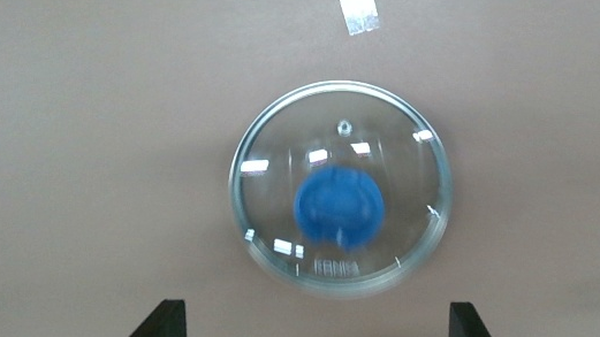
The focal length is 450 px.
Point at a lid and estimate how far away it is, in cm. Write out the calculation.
Pixel: (341, 203)
Opposite edges: (230, 189), (450, 189)
Apparent span = 450 - 230 = 220 px
Physical span ~ 17.5 cm
Distance from the camera = focal length * physical span / apparent span = 450 * 17.5 / 220 = 35.8 cm
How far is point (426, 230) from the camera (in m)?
0.360
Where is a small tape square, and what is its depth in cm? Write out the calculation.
Pixel: (359, 12)
Opposite edges: (343, 16), (376, 7)
Apparent span = sqrt((376 - 343)**2 + (16 - 7)**2) = 34 px
Physical span ~ 2.6 cm
Distance from the camera = focal length * physical span / apparent span = 450 * 2.6 / 34 = 34.4 cm
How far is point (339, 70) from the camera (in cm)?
34.0
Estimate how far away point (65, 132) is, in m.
0.345
